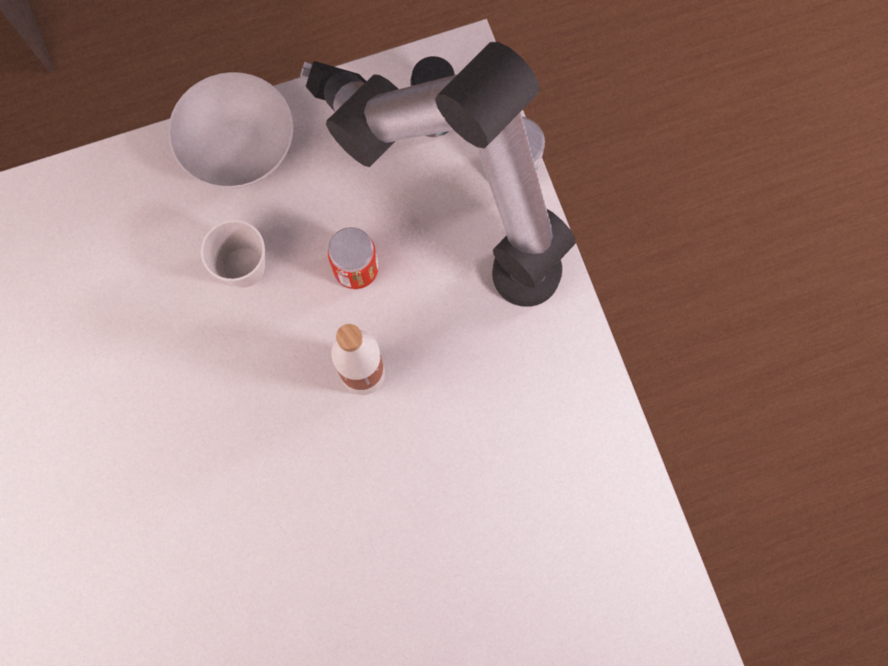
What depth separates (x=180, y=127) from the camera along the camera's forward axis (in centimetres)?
145.8

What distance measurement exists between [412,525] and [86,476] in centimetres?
44.6

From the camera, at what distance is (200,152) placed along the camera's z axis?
1.474 metres

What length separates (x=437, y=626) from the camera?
1.335m

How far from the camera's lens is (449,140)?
4.890 ft

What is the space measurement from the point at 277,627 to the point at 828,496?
52.26 inches

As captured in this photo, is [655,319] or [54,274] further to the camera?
[655,319]

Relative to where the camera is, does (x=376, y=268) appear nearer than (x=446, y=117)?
No

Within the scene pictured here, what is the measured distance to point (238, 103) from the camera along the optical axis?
148.9 cm

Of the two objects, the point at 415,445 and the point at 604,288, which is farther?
the point at 604,288

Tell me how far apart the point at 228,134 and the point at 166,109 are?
0.960 m

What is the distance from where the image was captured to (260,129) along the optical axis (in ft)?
4.883

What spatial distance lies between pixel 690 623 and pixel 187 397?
29.10 inches

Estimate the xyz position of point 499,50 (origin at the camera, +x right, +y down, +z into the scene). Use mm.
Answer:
(55, -284, 1025)

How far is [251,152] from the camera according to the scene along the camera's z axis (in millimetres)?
1481

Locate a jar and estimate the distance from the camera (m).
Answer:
[353,258], 1.350 m

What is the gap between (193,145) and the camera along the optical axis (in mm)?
1471

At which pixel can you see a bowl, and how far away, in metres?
[230, 130], 1.488 metres

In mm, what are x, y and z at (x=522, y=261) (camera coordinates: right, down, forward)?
(98, -90, 1279)
